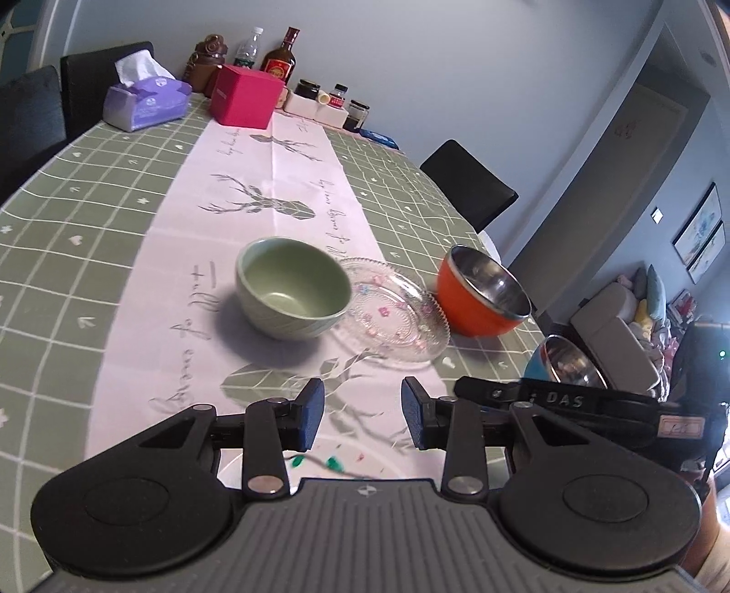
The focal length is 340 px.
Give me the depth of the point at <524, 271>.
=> Somewhere near 106.9 inches.
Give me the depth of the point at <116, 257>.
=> Somewhere near 9.9 inches.
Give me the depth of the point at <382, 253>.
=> Somewhere near 18.5 inches.
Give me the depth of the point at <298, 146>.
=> Somewhere near 26.1 inches.
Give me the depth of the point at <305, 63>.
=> Somewhere near 33.2 inches.
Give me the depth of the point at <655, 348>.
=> Somewhere near 74.6 inches.
